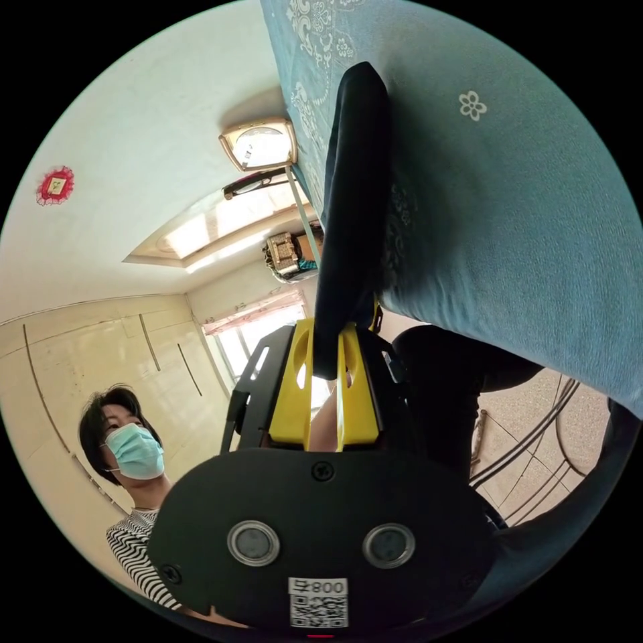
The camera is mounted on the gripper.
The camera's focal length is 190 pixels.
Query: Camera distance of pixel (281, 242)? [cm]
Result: Around 311.4 cm.
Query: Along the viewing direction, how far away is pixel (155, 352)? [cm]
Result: I'd estimate 300.6 cm.
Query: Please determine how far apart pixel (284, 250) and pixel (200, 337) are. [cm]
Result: 354.2 cm
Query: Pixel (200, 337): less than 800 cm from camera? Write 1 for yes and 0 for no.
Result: 1
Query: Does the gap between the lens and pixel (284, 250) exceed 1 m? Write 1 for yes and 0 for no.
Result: 1
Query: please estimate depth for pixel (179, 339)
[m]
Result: 3.846 m.
